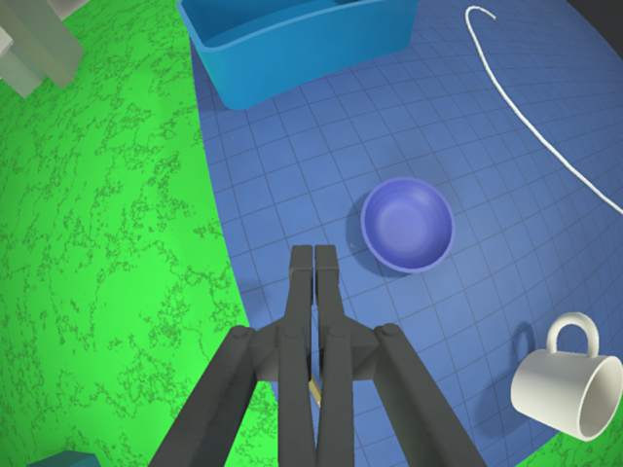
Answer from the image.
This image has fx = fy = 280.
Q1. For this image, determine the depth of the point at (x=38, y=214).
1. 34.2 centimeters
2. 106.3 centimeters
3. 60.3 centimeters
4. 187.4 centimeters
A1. 2

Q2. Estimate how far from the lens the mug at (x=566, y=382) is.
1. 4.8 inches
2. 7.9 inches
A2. 1

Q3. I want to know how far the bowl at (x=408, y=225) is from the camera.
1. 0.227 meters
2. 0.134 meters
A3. 1

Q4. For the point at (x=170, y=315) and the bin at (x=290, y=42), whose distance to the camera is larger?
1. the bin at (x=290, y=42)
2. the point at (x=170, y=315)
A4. 2

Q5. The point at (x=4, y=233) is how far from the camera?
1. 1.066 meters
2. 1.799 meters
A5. 1

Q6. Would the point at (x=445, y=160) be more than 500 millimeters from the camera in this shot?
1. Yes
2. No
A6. 2

